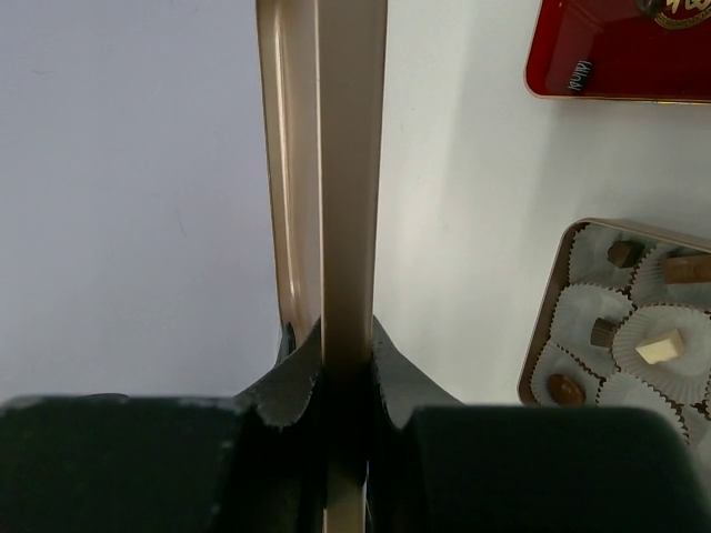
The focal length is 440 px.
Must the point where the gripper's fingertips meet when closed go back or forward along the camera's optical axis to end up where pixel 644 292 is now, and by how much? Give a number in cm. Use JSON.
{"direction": "forward", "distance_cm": 19.7}

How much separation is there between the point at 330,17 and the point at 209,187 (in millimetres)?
755

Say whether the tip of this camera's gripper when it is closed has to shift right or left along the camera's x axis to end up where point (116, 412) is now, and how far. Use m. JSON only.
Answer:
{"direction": "left", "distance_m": 0.016}

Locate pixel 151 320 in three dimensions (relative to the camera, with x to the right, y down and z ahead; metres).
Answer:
(-0.374, 0.099, 0.787)

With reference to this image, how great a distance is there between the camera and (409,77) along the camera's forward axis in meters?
0.59

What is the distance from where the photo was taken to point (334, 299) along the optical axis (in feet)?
0.29

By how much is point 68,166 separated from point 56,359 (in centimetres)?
32.1

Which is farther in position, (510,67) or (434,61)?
(434,61)

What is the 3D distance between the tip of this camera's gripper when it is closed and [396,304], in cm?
48.4

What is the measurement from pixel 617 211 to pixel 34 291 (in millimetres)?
790

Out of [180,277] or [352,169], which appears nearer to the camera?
[352,169]

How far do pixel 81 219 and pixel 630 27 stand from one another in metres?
0.74

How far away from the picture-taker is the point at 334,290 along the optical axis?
8.9 cm

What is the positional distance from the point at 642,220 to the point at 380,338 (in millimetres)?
348

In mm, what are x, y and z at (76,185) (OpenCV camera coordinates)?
(-428, -122, 656)

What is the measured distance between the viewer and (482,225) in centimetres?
50.0

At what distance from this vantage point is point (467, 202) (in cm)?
51.6

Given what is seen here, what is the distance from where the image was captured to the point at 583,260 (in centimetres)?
38.7

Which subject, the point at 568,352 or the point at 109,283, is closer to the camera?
the point at 568,352

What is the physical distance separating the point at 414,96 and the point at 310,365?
0.55 m

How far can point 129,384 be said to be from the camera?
800mm

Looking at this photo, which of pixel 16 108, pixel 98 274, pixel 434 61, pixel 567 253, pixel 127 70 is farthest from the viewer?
pixel 98 274

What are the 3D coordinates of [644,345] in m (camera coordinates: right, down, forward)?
(0.229, 0.064, 0.344)

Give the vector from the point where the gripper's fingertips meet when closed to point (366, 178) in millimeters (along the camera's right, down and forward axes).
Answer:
(4, -34, -68)

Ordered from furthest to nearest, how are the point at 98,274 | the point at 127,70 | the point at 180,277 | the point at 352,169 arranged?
1. the point at 180,277
2. the point at 98,274
3. the point at 127,70
4. the point at 352,169

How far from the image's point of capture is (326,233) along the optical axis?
0.279ft

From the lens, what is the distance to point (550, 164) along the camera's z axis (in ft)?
1.41
